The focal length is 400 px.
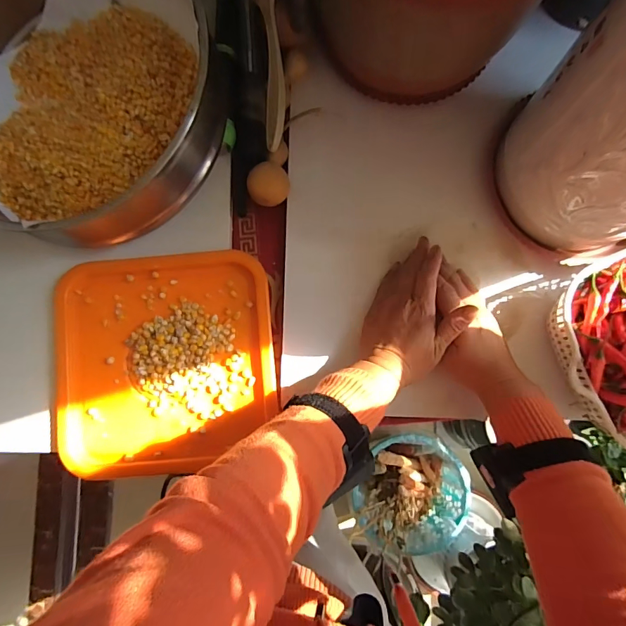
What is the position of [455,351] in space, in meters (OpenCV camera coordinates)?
(0.143, 0.040, 0.410)

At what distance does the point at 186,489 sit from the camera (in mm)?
242

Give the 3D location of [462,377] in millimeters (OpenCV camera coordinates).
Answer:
(151, 67, 411)

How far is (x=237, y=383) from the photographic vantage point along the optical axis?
0.443 m

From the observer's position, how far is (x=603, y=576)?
0.269 m

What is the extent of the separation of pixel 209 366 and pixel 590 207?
0.412 m

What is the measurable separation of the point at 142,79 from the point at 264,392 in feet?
1.176

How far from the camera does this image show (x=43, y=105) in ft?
1.545

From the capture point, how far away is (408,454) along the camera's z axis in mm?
1061

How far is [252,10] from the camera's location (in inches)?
18.68

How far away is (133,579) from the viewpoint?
0.573ft

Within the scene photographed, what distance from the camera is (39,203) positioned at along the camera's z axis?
44.3cm

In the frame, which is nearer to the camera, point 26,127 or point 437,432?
point 26,127

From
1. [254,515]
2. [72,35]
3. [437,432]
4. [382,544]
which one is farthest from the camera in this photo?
[437,432]

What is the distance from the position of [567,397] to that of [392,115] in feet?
1.230

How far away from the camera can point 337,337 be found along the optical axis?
46.3 centimetres

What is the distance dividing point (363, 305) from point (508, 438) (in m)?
0.198

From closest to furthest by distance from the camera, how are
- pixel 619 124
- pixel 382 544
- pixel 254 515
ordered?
1. pixel 254 515
2. pixel 619 124
3. pixel 382 544

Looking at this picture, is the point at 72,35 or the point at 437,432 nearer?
the point at 72,35

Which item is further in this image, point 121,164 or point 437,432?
point 437,432

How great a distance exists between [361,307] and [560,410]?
0.816 ft

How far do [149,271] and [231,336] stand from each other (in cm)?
12.1

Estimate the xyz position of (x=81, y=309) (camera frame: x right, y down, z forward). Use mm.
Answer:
(-262, -2, 446)
